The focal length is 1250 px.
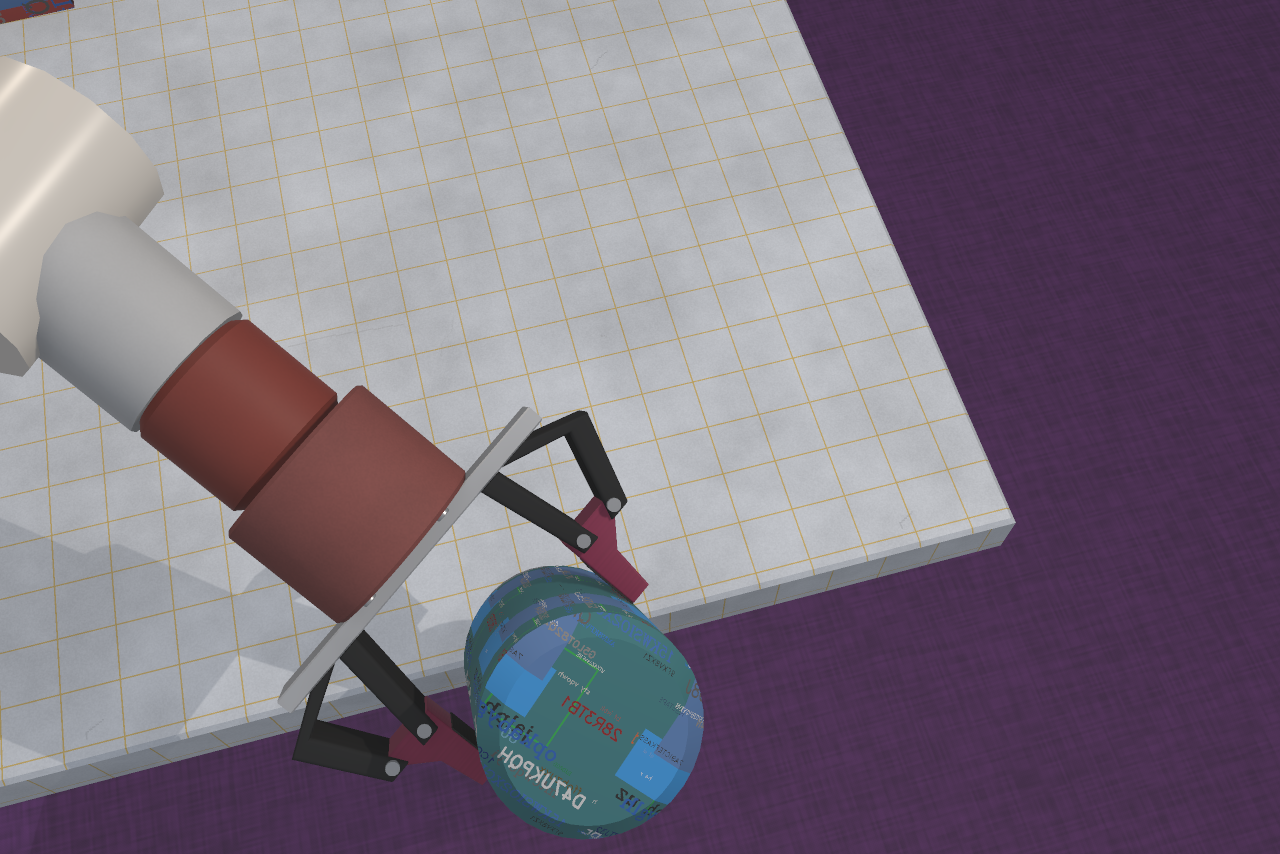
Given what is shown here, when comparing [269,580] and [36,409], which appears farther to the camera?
[36,409]

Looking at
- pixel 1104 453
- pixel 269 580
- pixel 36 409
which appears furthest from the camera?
pixel 1104 453

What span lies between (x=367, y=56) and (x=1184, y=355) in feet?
3.381

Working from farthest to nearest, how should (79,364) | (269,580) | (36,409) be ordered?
(36,409)
(269,580)
(79,364)

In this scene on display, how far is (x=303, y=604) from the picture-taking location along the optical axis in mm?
516

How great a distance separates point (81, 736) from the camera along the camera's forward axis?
1.614 feet

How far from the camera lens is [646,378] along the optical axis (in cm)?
56.4

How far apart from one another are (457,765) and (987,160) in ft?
4.148

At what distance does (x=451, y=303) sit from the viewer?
1.912 feet

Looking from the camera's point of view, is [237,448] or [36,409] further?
[36,409]

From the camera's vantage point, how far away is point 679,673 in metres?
0.359

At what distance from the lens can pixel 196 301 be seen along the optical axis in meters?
0.370

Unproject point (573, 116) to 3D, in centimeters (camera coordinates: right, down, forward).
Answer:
(-3.4, -15.8, 63.4)

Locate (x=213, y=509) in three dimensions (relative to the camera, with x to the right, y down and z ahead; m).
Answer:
(-0.184, 0.035, 0.536)

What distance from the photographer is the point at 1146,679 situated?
1.199 meters

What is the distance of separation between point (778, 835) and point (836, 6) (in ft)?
3.392

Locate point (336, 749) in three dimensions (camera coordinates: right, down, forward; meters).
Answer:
(-0.094, 0.100, 0.386)

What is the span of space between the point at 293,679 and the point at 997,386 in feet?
3.557

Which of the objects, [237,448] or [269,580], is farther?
[269,580]

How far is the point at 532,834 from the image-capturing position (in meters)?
1.138

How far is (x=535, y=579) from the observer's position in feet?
1.393

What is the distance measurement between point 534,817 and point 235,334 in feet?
0.548

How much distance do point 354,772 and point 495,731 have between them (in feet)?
0.216
